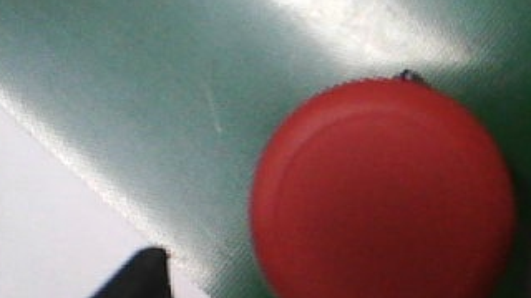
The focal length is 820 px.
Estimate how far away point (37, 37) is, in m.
0.20
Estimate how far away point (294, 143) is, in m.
0.13
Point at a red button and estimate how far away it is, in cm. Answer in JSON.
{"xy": [385, 214], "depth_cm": 12.8}
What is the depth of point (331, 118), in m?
0.13
